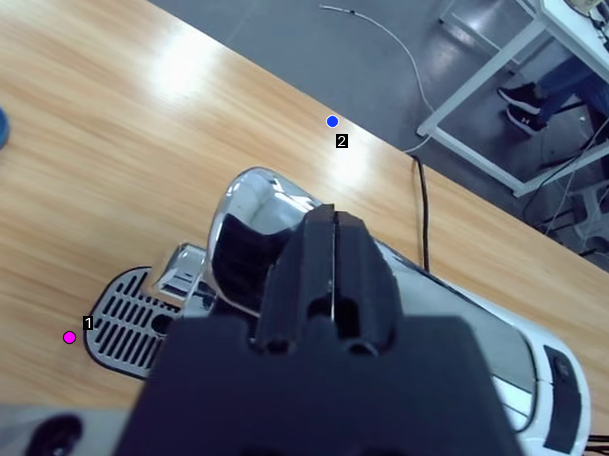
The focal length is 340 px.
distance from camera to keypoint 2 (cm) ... 48.5
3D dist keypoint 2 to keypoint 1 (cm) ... 38.7
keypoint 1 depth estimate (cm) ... 27.1
